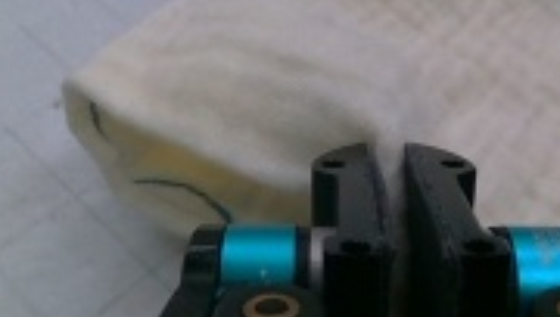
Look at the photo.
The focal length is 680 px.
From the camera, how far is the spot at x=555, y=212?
13.5 cm
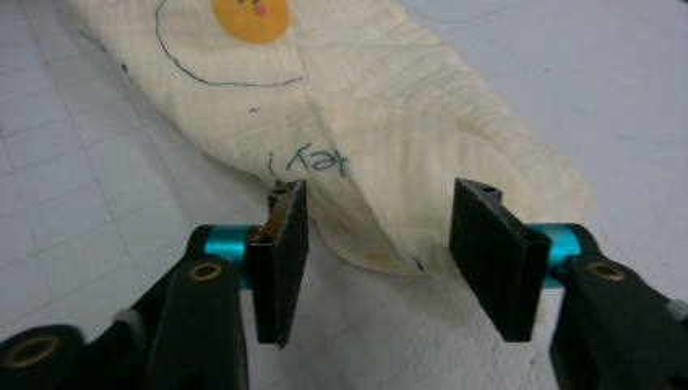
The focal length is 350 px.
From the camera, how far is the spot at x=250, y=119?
13.3 cm
